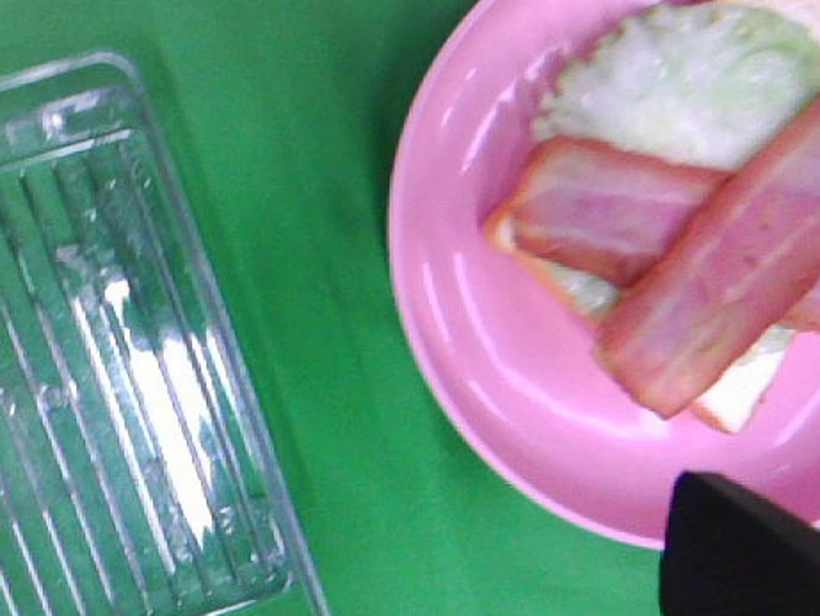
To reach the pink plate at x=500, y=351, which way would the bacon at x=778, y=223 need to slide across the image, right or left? left
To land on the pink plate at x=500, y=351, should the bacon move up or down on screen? down
